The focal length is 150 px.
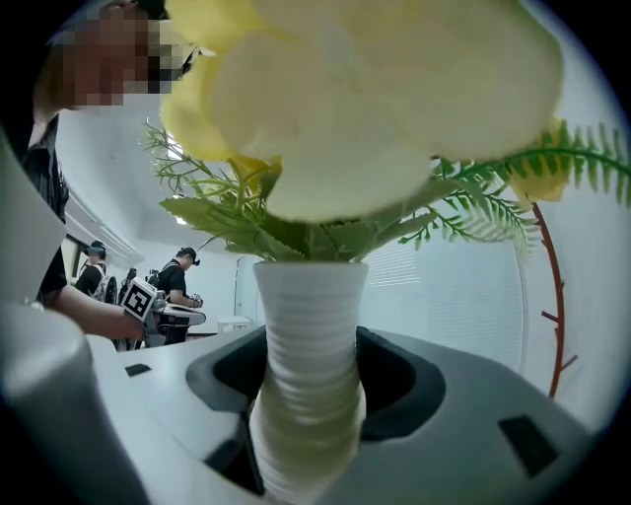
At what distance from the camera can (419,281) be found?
0.745 metres

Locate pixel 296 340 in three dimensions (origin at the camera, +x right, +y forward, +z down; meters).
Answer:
(-0.011, 0.072, 0.047)

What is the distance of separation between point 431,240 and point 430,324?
0.470 m

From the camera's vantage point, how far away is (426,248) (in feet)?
2.418

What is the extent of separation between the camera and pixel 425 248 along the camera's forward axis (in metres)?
0.741

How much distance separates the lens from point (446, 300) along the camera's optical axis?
618mm

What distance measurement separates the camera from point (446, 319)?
599 millimetres

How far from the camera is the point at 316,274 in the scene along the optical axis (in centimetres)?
6.9

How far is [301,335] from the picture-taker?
7.2 cm

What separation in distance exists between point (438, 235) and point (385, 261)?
0.358 meters

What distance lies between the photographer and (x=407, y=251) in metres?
0.822

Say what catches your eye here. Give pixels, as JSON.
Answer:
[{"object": "blooms", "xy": [364, 99]}]

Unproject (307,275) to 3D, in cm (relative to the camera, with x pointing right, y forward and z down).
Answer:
(-0.4, 6.9, 1.1)
